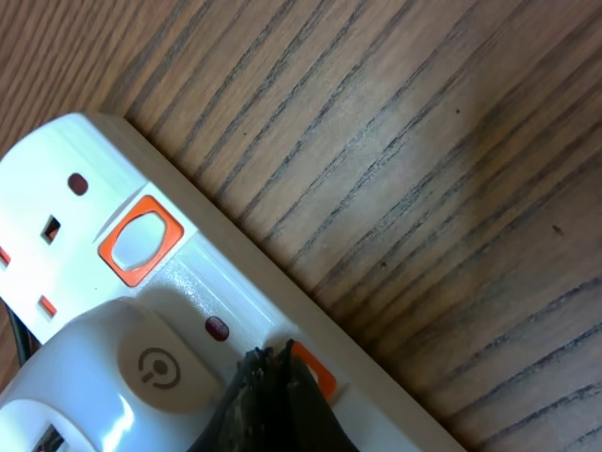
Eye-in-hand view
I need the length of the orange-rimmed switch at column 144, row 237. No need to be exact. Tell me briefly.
About 0.02 meters, I think.
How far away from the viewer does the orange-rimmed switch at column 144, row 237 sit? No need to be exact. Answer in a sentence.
The orange-rimmed switch at column 144, row 237 sits about 0.11 meters away.
